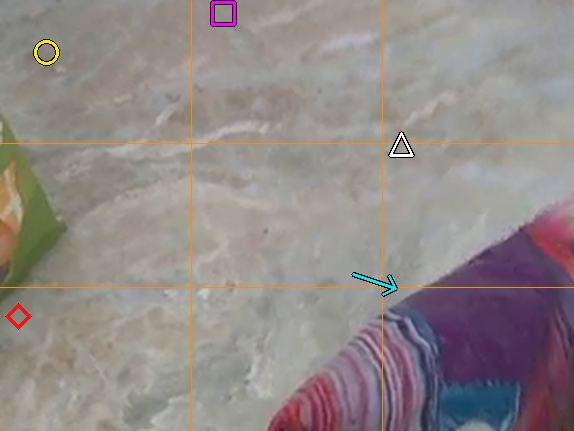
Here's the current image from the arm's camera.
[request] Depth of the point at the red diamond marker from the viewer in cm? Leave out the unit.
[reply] 38.6
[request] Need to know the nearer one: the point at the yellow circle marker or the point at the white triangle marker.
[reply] point at the white triangle marker
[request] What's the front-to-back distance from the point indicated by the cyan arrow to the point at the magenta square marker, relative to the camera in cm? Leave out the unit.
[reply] 13.4
